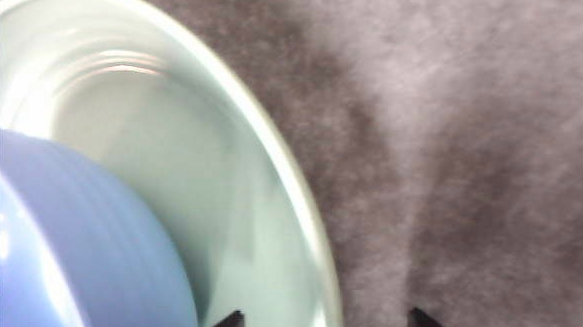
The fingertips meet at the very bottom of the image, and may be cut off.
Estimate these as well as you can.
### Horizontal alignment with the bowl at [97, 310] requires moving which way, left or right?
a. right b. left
b

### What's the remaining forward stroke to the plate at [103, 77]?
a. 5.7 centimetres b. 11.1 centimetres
a

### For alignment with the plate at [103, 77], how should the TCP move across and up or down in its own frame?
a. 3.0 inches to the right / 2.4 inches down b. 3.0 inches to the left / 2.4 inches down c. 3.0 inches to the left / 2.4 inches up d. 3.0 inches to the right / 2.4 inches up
c

